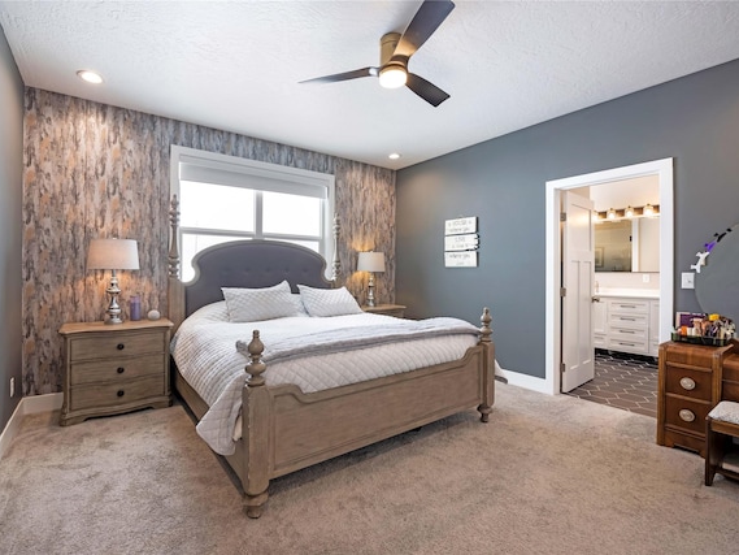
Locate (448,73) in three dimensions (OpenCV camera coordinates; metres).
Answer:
(0.59, -1.55, 2.82)

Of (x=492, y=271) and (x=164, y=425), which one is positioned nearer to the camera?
(x=164, y=425)

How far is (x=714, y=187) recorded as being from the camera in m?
2.79

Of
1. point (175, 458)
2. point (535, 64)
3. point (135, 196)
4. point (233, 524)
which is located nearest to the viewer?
point (233, 524)

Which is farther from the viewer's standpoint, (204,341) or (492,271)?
(492,271)

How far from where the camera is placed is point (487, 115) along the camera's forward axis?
11.8ft

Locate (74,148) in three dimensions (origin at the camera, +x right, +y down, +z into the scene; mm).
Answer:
(-2569, -1117, 3066)

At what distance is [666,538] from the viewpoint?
5.53 feet

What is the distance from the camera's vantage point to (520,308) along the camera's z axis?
4.00m

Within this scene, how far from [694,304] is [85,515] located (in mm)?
4082

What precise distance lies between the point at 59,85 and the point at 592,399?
545 centimetres

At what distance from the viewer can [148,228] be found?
343 cm

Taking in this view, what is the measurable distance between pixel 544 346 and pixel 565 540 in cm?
235

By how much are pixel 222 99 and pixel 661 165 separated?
3664 millimetres

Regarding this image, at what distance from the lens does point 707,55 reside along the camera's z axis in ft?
8.67

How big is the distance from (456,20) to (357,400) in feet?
7.71

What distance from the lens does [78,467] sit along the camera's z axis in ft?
6.93

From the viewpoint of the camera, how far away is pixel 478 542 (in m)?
1.63

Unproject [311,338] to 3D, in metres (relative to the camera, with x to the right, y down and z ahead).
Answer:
(-0.36, 0.38, 2.24)

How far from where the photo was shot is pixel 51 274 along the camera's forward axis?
2.98 m

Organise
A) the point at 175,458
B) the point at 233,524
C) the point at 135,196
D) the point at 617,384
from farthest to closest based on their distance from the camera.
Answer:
the point at 617,384
the point at 135,196
the point at 175,458
the point at 233,524

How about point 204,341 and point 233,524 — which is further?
point 204,341

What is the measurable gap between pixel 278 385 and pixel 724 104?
3.60 m
